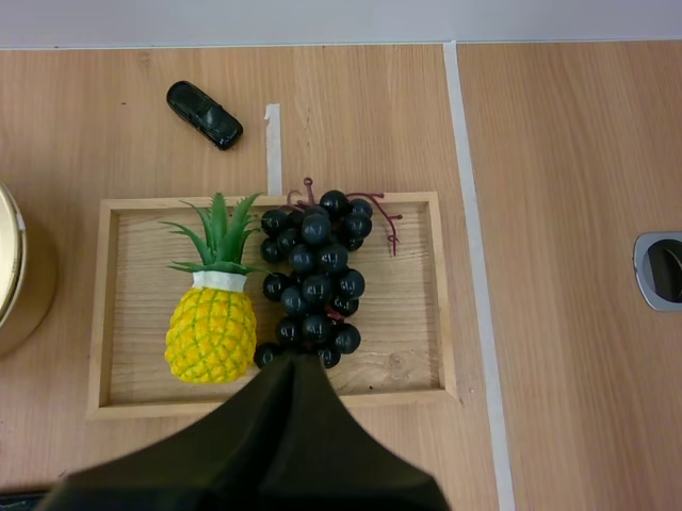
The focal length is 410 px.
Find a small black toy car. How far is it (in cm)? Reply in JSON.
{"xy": [185, 98], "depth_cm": 33.5}
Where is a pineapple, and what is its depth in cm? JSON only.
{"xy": [211, 334], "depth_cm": 25.9}
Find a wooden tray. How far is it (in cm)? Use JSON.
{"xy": [403, 362], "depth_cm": 31.8}
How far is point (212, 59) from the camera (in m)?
0.37
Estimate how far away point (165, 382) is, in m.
0.31
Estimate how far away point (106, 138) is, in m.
0.35
